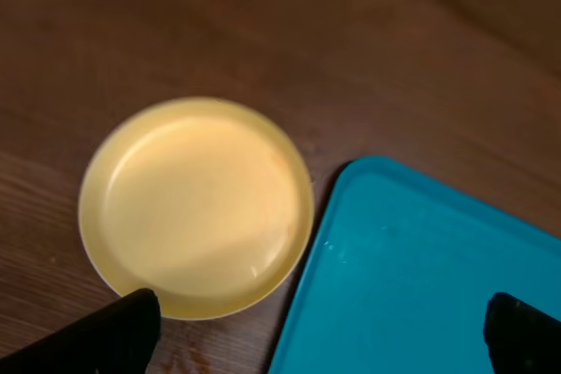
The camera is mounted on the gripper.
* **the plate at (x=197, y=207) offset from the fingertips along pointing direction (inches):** 7
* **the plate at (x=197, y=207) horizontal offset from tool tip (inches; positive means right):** -4
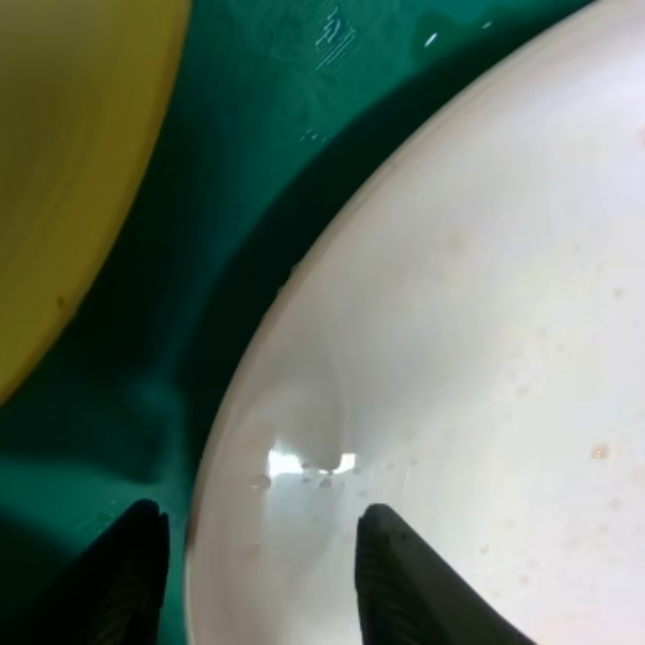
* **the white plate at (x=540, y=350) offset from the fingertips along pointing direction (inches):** 1
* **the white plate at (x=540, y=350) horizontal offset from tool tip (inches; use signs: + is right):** +2
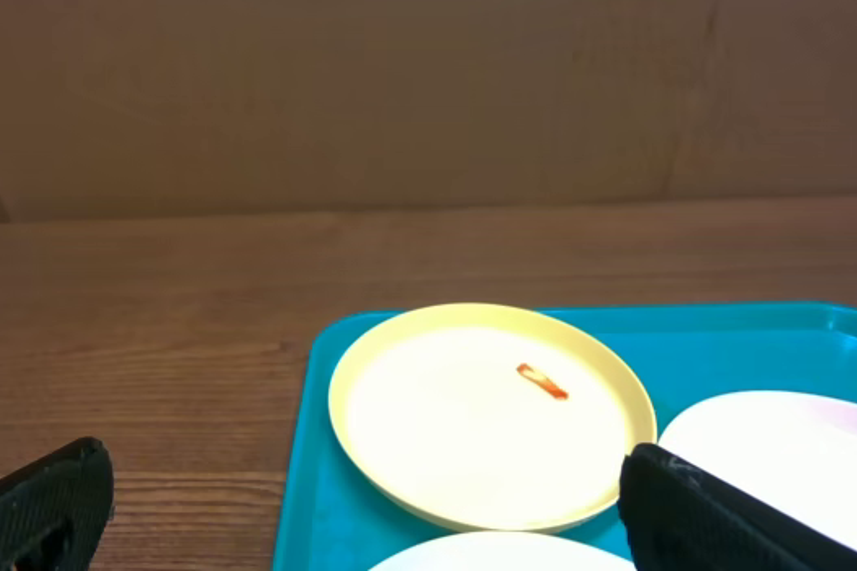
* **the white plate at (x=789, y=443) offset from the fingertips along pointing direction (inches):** 6
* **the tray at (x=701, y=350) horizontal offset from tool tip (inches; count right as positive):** +9
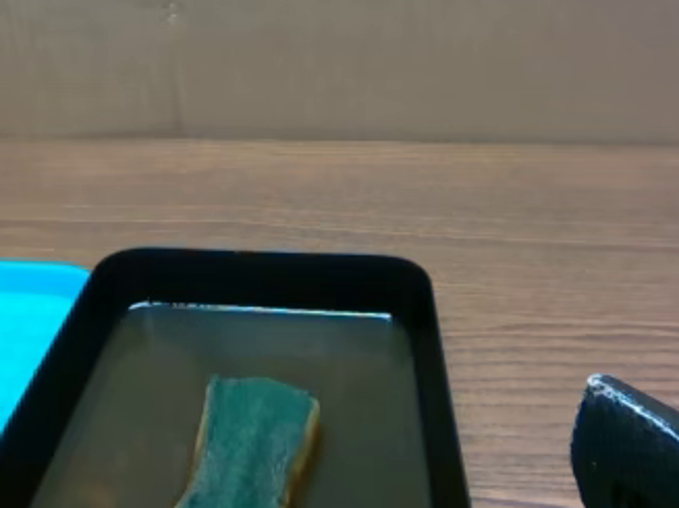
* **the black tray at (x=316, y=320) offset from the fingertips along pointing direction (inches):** 10
